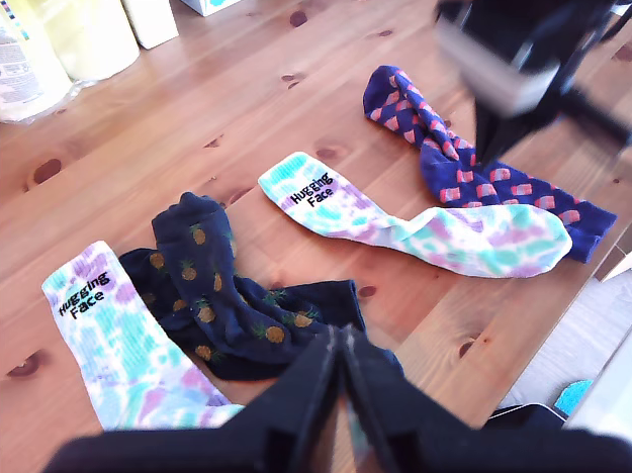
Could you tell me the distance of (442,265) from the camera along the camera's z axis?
418 mm

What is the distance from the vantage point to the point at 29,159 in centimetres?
55.1

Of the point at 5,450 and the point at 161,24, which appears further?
the point at 161,24

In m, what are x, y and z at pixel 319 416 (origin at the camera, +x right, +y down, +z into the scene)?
(0.001, 0.036, 0.092)

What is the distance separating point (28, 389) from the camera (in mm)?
389

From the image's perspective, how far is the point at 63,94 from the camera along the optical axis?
1.998 feet

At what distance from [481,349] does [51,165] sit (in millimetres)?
508

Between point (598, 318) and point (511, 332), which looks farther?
point (598, 318)

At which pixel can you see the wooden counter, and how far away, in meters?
[218, 105], 0.589 meters

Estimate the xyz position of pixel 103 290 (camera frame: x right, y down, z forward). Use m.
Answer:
(-0.188, 0.048, 0.412)

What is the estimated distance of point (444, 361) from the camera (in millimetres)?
380

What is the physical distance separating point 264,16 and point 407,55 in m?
0.232

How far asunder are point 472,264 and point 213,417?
24.9 centimetres

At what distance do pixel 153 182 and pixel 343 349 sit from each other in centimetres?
45.4

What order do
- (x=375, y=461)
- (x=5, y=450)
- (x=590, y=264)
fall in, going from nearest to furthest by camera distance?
(x=375, y=461) < (x=5, y=450) < (x=590, y=264)

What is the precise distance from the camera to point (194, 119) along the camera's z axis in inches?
22.67

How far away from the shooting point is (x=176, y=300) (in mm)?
406

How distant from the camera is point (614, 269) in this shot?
119.2 cm
